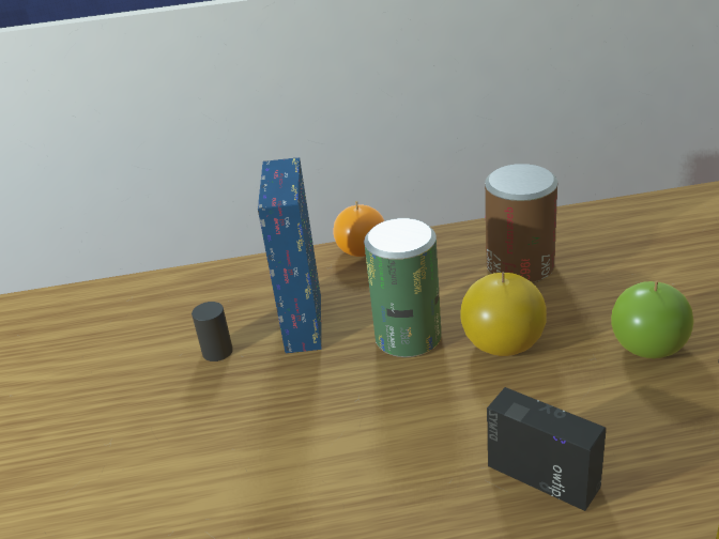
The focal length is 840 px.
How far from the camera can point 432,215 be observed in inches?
54.20

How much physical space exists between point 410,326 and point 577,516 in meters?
0.23

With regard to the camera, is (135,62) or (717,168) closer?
(135,62)

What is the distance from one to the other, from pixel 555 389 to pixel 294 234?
27.4 centimetres

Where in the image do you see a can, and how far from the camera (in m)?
(521,220), 0.845 m

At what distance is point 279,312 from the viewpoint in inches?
31.81

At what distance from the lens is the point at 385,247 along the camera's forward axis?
75.4 centimetres

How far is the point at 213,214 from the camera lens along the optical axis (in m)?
1.32

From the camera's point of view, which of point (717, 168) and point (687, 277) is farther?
point (717, 168)

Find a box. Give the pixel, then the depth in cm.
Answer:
[290,253], 77.2 cm

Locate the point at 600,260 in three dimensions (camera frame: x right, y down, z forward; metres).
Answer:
(0.265, -0.010, 0.916)

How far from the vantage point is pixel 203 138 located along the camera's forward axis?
1.25m

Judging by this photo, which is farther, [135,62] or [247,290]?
[135,62]

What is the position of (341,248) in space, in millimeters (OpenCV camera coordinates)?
(-20, -24, 955)

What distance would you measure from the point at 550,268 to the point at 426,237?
0.20 metres

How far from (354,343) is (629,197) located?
41.5cm

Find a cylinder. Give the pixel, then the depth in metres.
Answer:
[212,330], 0.817 metres

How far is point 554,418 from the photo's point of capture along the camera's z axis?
63.3 cm

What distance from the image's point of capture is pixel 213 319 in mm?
810

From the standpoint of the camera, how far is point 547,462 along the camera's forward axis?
639 millimetres
